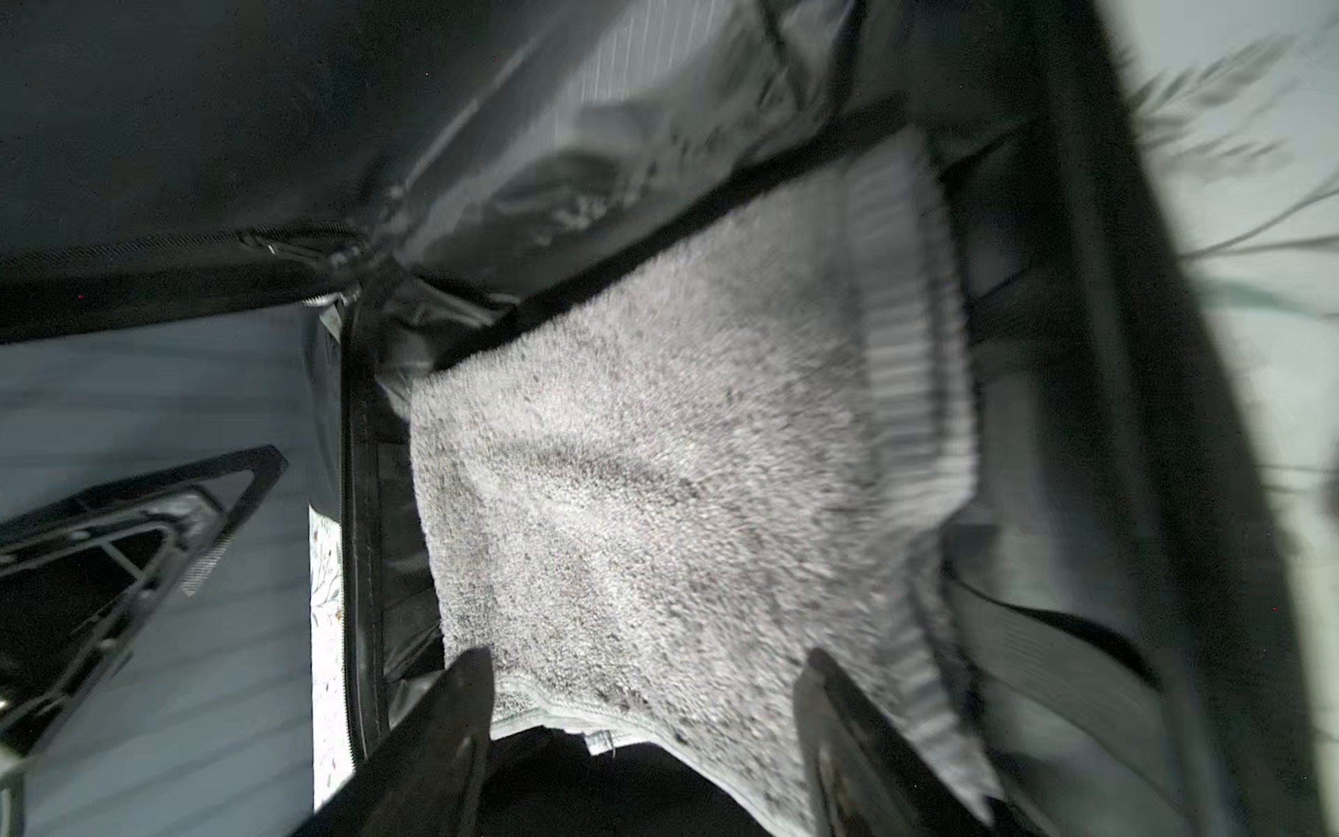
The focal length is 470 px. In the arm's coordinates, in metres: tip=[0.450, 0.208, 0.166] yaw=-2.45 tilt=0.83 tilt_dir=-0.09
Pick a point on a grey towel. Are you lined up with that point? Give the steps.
Grey towel: pixel (694, 475)
Where the gripper would land if it went straight down: (791, 580)
Error right in the picture ≈ -0.042 m
Error up in the picture ≈ 0.032 m
Picture right, in the arm's axes = (cos(yaw), sin(yaw)) = (cos(-2.45), sin(-2.45)) = (-0.770, -0.638)
Picture up, in the arm's axes = (-sin(yaw), cos(yaw)) = (0.638, -0.770)
Move = error right * picture right + error up * picture up = -0.042 * (-0.770, -0.638) + 0.032 * (0.638, -0.770) = (0.053, 0.002) m
New position = tip + move = (0.450, 0.208) + (0.053, 0.002) = (0.503, 0.210) m
Length of the move = sqrt(0.053^2 + 0.002^2) = 0.053 m
Lined up (within 0.02 m)? 0.053 >= 0.02, so no
